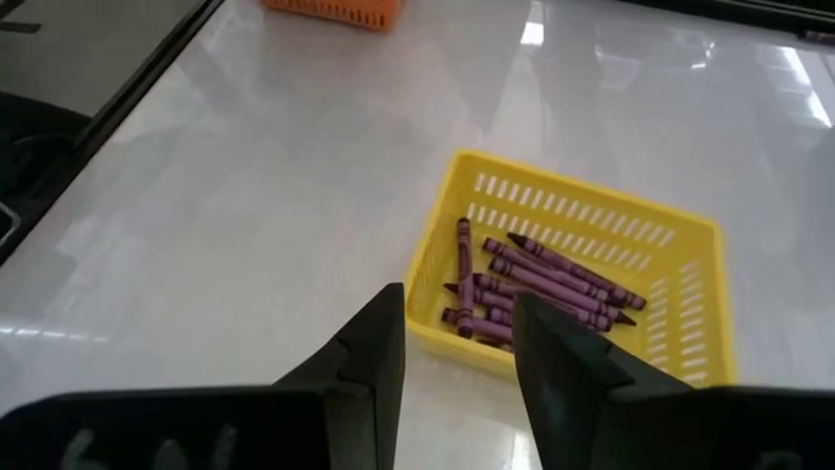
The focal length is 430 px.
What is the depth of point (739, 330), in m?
0.261
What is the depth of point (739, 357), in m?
0.252
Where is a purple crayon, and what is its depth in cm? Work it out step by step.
Pixel: (621, 295)
Edges: (507, 235), (643, 307)
Span in the image = √((643 − 507)² + (307 − 235)²) = 154 px
Actual span ≈ 9.0 cm
Depth = focal length × actual span / span in the image = 430 × 9.0 / 154 = 25.1 cm
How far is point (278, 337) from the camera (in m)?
0.235
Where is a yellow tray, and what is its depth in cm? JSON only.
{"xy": [650, 246], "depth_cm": 24.8}
